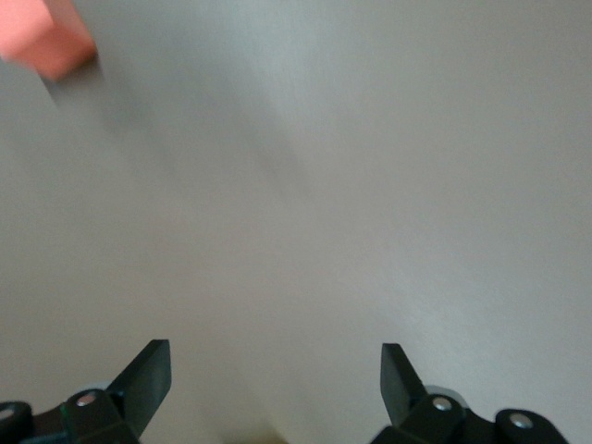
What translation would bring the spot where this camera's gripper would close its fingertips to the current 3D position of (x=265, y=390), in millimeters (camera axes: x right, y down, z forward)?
(-26, 118, 227)

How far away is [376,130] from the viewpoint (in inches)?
13.96

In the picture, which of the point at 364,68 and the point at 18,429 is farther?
the point at 364,68

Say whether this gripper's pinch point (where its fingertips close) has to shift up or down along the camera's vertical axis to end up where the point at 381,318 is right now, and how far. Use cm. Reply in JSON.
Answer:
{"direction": "down", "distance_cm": 3.4}

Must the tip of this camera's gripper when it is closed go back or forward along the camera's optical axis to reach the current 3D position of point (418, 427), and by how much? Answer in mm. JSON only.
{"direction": "back", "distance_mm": 72}

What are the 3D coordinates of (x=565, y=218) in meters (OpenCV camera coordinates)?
(0.262, -0.007, 0.349)

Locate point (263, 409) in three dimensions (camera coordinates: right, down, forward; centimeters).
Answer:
(-3.9, 20.2, 39.4)

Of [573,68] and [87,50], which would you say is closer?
[573,68]

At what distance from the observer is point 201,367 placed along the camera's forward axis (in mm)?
394

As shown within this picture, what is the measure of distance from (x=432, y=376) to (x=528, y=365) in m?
0.10

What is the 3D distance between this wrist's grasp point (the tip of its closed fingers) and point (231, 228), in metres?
0.23

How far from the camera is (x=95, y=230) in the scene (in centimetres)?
38.7

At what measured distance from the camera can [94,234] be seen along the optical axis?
0.39 metres

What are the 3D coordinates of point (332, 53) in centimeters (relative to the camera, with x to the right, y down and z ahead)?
(3.3, -17.0, 35.0)

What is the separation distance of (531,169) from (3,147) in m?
0.55

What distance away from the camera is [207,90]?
36.3cm

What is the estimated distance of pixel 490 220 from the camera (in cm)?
35.5

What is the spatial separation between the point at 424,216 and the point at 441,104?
0.365 feet

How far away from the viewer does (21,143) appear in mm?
383

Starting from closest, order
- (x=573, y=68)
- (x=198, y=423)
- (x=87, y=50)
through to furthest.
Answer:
(x=573, y=68), (x=87, y=50), (x=198, y=423)

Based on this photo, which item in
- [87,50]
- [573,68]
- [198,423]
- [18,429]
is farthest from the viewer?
[198,423]

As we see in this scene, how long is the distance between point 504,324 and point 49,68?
0.53 metres

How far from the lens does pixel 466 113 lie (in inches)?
13.64

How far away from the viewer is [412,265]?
0.36 m

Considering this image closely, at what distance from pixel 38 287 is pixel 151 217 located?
0.16 m

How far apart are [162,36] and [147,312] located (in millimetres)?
290

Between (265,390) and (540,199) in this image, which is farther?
(265,390)
